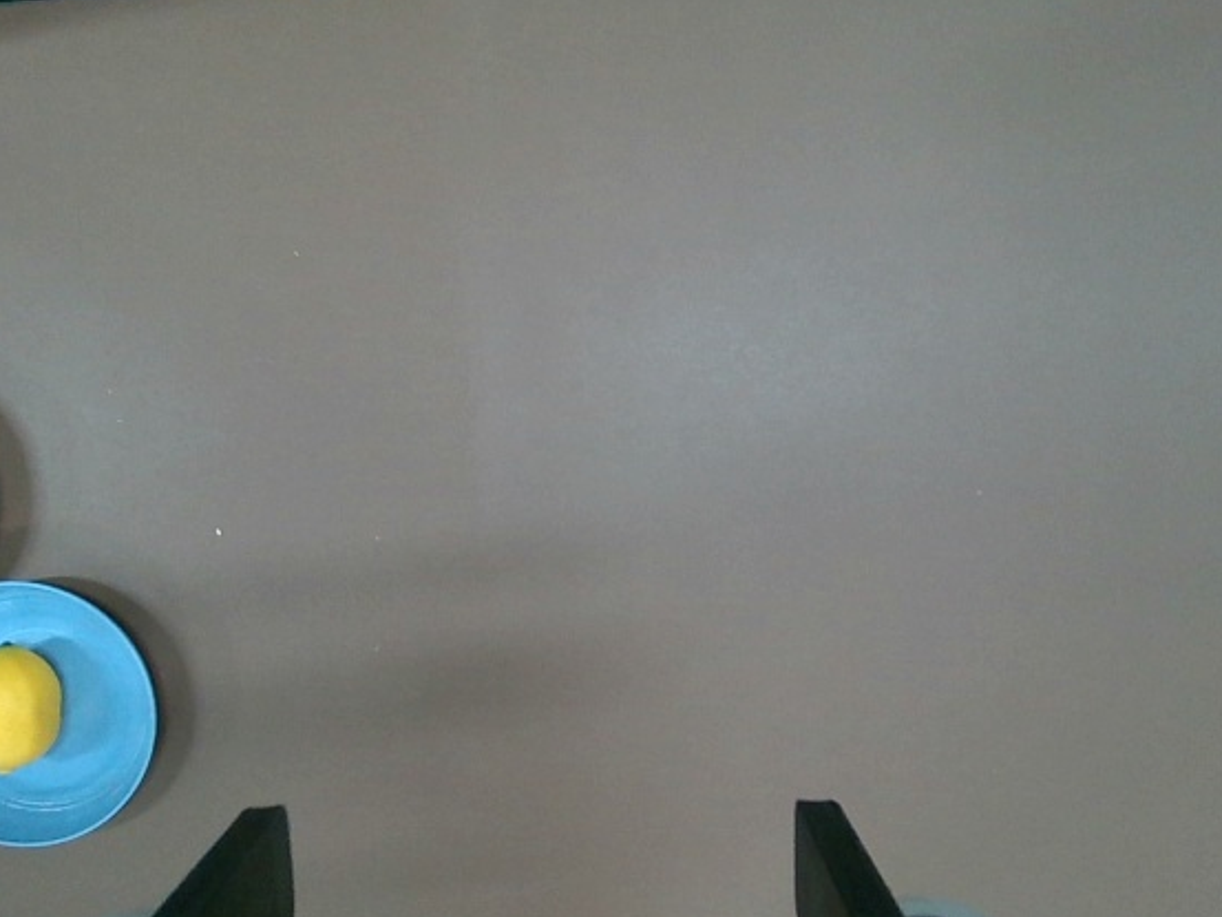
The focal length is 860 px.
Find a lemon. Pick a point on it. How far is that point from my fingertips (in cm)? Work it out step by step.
Where the fingertips would meet: pixel (543, 818), depth ≈ 16.4 cm
Lemon: pixel (7, 692), depth ≈ 57.9 cm
Ahead = object depth − fingertip depth = 57.9 − 16.4 = 41.5 cm
Right of the fingertips ≈ -39.4 cm
Down from the fingertips ≈ 6.7 cm
Straight-line distance = √(ahead² + right² + down²) = √(41.5² + (-39.4)² + 6.7²) = 57.6 cm
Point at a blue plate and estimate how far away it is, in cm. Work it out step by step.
Pixel: (67, 792)
Opposite edges: (22, 582), (22, 845)
Span in pixels = 845 − 582 = 263 px
Real span ≈ 19.5 cm
Depth = focal length × real span ÷ span in pixels = 860 × 19.5 ÷ 263 = 63.8 cm
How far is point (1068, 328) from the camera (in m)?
0.61
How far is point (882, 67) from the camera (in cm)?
59.8
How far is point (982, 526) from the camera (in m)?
0.62
